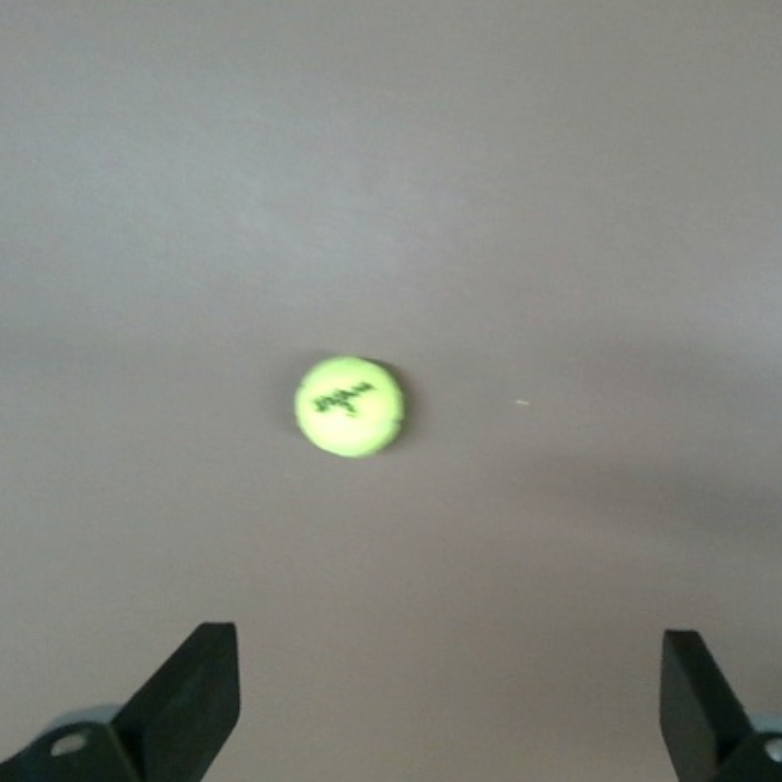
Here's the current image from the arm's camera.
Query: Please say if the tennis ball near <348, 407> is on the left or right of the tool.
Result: I'd say left.
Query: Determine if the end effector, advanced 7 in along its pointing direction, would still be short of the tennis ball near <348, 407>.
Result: Yes
